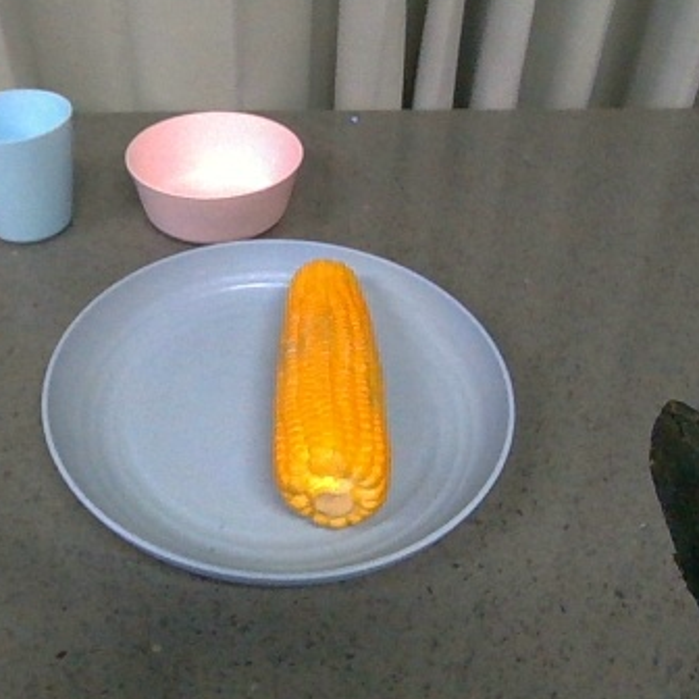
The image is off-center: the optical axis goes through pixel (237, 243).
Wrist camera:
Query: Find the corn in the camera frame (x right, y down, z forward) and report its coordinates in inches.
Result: (1.5, 3.2, 13.4)
